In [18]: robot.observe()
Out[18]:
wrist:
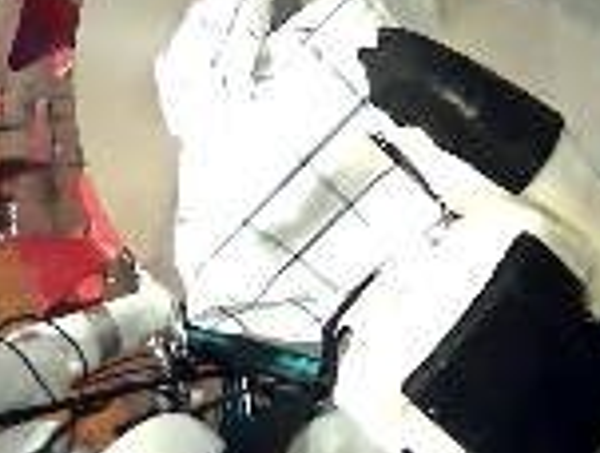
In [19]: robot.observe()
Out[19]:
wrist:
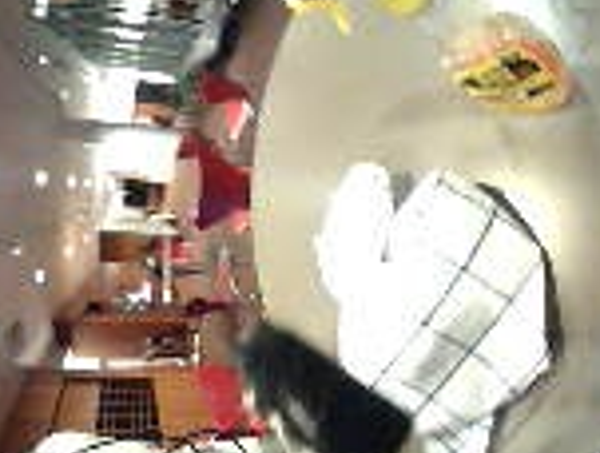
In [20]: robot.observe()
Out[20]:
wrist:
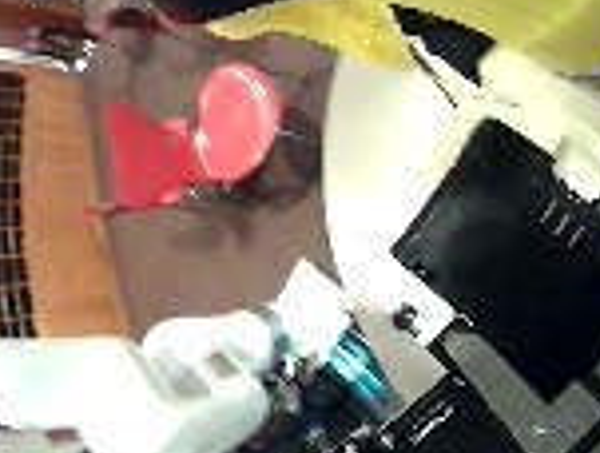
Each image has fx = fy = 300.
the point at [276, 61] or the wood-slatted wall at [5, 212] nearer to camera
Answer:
The point at [276, 61].
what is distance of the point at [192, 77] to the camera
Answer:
178.5 cm.
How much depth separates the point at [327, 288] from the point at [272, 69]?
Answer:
88.7 cm.
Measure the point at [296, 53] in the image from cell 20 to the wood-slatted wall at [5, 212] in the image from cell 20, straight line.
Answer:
236.9 cm.
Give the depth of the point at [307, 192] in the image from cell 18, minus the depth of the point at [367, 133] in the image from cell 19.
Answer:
-24.9 cm.
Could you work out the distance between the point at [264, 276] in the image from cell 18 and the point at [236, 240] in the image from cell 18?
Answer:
3.8 cm.
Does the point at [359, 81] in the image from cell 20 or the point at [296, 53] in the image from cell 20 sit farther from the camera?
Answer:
The point at [296, 53] in the image from cell 20.
